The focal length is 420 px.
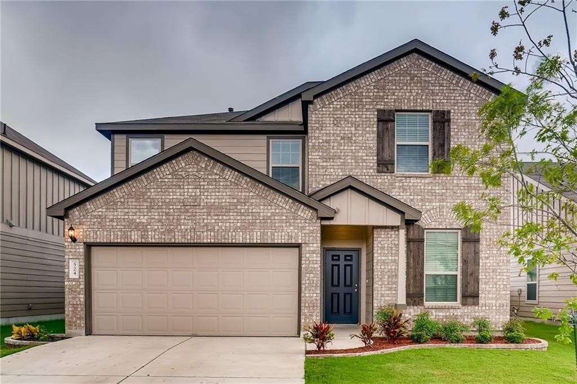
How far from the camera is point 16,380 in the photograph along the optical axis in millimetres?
6488

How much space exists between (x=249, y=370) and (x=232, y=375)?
355 millimetres

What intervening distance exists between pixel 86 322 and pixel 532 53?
10.5 meters

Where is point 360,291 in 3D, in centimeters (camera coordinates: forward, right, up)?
(1171, 200, -278)

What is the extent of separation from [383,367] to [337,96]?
6.90 meters

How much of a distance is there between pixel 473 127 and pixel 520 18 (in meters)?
5.50

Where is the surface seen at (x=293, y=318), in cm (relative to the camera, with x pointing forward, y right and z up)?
(1002, 13, -301)

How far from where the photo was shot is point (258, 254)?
10.2m

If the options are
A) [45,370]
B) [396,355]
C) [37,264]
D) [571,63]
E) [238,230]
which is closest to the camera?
[571,63]

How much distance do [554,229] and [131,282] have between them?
29.0ft

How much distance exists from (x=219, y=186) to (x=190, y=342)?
3.58 meters

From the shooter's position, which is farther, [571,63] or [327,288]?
[327,288]

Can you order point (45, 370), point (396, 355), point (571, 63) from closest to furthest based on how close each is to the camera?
point (571, 63) < point (45, 370) < point (396, 355)

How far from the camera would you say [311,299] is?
9.89 m

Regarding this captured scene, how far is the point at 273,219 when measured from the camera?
10.0 metres

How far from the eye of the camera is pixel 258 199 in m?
10.0

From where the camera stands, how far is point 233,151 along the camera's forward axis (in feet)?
41.2

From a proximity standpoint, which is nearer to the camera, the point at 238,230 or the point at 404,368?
the point at 404,368

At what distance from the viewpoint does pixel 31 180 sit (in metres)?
14.4

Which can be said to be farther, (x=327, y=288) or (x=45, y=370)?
(x=327, y=288)

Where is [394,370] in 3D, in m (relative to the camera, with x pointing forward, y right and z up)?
(7.10, 1.79, -3.02)

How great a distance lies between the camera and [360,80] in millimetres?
11273

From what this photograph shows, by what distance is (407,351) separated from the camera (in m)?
8.66
